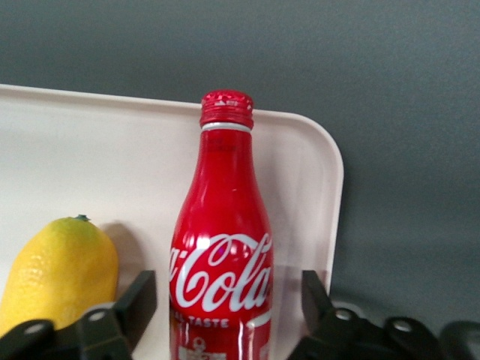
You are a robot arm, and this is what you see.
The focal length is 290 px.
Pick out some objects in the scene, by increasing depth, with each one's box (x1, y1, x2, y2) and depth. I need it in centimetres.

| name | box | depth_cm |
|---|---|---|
| red Coca-Cola bottle | [170, 90, 273, 360] | 12.4 |
| yellow lemon | [0, 215, 118, 336] | 13.7 |
| white tray | [0, 85, 344, 360] | 19.4 |

